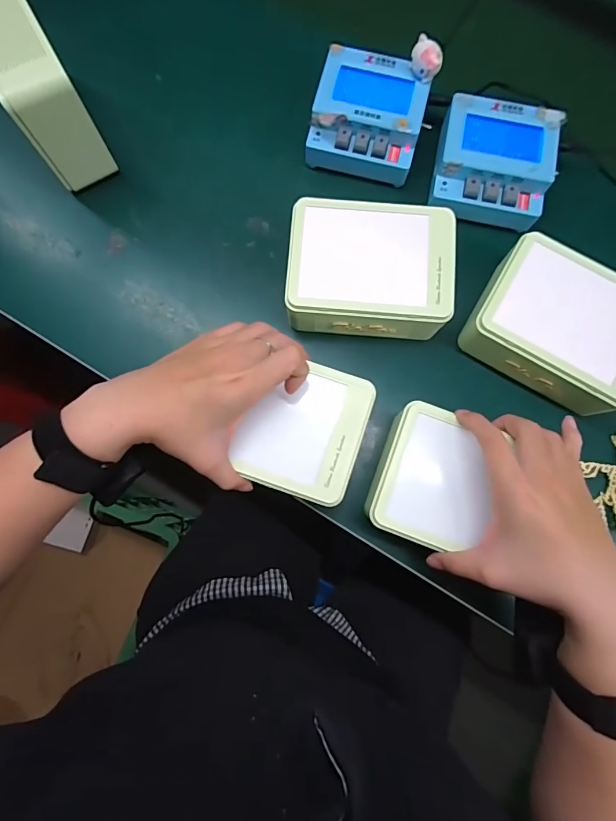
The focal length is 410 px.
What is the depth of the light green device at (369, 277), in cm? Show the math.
Endpoints: (286, 270), (456, 270)
True span: about 15.2 cm
Span in the image = 456 - 286 = 170 px
Distance from the camera = focal length * true span / span in the image = 410 * 15.2 / 170 = 36.7 cm
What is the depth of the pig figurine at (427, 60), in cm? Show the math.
Endpoints: (424, 33), (424, 82)
True span: about 4.4 cm
Span in the image = 82 - 33 = 49 px
Distance from the camera = focal length * true span / span in the image = 410 * 4.4 / 49 = 36.8 cm
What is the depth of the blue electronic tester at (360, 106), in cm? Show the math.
Endpoints: (382, 53), (354, 176)
True span: about 12.3 cm
Span in the image = sqrt((382 - 354)^2 + (176 - 53)^2) = 126 px
Distance from the camera = focal length * true span / span in the image = 410 * 12.3 / 126 = 40.0 cm
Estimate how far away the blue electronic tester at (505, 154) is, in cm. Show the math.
Endpoints: (508, 100), (484, 224)
True span: about 11.9 cm
Span in the image = sqrt((508 - 484)^2 + (224 - 100)^2) = 126 px
Distance from the camera = focal length * true span / span in the image = 410 * 11.9 / 126 = 38.7 cm
